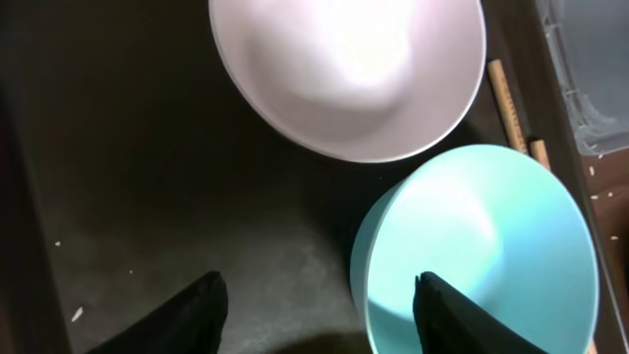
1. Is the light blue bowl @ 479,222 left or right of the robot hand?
Right, no doubt.
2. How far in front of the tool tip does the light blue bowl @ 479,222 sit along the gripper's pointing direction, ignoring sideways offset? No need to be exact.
Still 9 centimeters.
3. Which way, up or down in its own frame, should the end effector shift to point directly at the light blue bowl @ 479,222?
The gripper should go down.
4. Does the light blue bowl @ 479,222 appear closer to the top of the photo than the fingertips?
Yes.
